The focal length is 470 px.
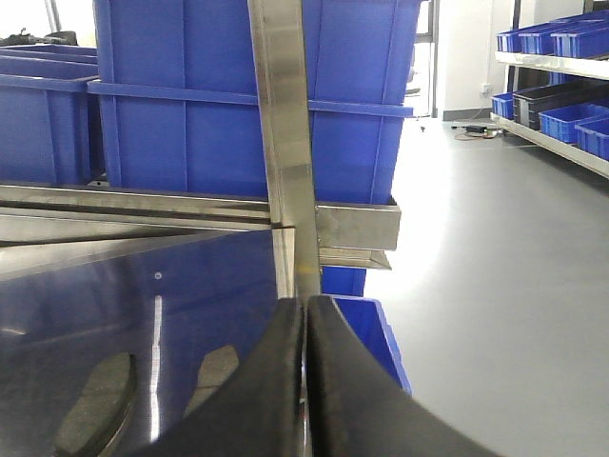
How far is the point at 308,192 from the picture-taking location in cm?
63.6

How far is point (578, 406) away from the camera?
1.421m

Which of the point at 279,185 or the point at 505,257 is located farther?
the point at 505,257

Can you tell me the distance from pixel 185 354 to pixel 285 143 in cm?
30.9

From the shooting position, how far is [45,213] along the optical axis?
2.180 feet

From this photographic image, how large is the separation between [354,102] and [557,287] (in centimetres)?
175.6

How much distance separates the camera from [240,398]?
74 mm

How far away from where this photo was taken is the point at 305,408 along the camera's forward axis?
0.088 m

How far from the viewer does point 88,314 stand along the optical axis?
1.540ft

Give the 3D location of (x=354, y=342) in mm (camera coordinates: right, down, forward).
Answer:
(11, 26, 97)

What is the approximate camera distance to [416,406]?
0.074m

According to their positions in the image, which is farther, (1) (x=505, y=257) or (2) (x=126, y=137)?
(1) (x=505, y=257)

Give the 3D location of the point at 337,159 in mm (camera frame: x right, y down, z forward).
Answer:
(53, -85, 724)

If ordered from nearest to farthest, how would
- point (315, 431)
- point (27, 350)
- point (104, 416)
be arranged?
point (315, 431) → point (104, 416) → point (27, 350)

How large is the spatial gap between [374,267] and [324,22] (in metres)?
0.376

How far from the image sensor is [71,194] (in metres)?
0.683

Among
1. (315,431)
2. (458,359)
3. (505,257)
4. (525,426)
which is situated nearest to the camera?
(315,431)

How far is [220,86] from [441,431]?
66.8cm

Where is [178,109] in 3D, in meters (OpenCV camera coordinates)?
(-0.182, -0.153, 0.690)

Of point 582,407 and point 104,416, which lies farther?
point 582,407

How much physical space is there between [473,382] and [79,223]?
4.445 feet

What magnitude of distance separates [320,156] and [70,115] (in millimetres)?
373

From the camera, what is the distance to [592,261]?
87.25 inches
